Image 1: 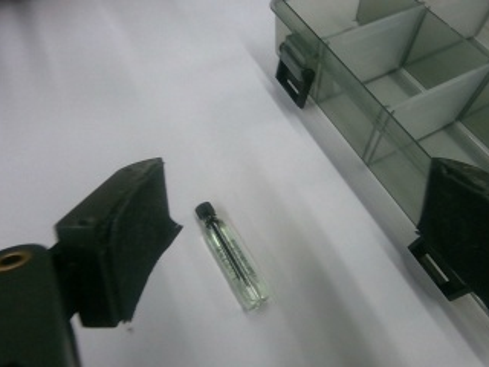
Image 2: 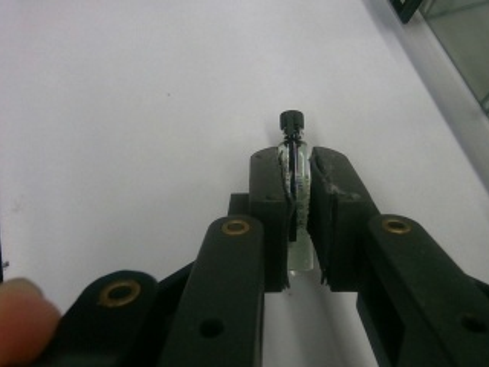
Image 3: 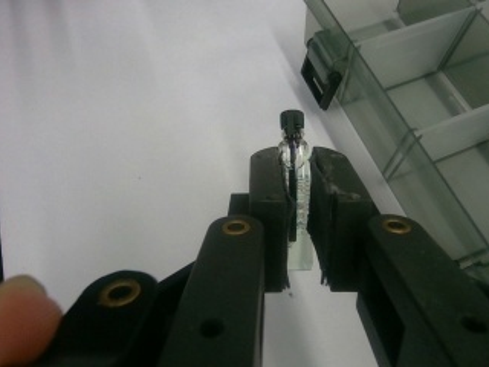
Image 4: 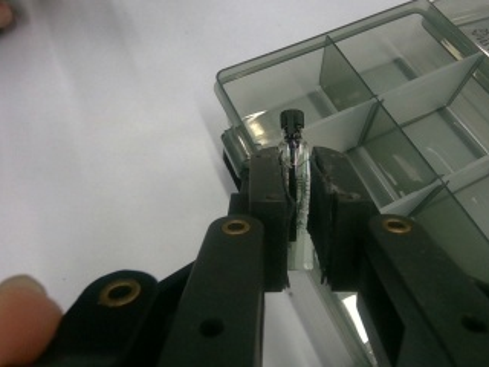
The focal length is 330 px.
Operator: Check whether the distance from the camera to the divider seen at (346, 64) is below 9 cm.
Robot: no
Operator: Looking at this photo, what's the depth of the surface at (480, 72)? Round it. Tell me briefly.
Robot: The depth is 16 cm.
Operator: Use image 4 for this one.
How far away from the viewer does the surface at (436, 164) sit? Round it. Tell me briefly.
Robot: 18 cm.
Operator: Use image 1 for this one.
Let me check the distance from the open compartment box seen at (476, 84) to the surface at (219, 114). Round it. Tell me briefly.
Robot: About 13 cm, straight-line.
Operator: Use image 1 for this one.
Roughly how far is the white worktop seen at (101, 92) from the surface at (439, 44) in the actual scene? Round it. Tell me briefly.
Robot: Approximately 19 cm.
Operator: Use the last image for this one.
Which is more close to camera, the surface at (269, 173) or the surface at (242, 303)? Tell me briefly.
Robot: It's the surface at (242, 303).
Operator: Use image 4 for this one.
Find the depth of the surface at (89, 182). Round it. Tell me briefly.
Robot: Depth: 19 cm.
